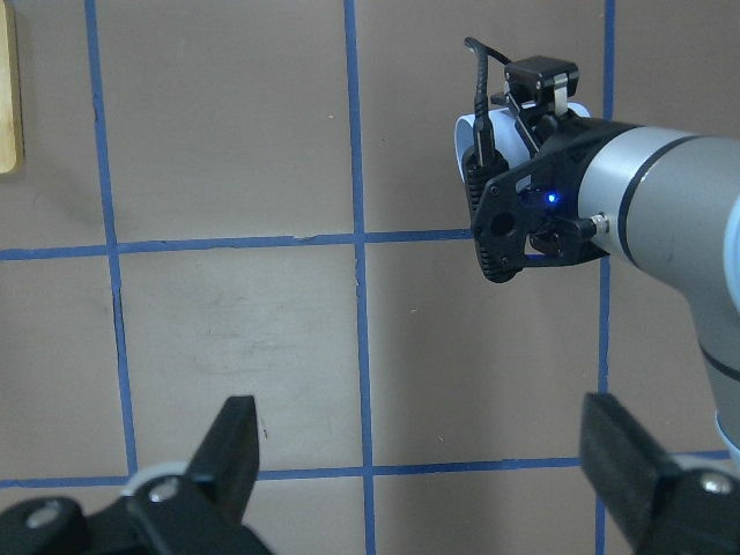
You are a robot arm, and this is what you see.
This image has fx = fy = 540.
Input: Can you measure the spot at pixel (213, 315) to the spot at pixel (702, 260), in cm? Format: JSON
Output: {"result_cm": 42.9}
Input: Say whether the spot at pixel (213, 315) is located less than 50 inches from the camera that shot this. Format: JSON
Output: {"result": true}
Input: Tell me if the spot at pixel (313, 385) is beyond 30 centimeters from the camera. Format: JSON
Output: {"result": true}
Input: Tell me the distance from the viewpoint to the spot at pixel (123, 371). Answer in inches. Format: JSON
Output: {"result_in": 21.0}
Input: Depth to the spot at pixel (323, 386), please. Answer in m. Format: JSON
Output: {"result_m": 0.539}
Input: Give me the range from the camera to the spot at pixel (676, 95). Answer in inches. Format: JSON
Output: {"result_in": 20.0}
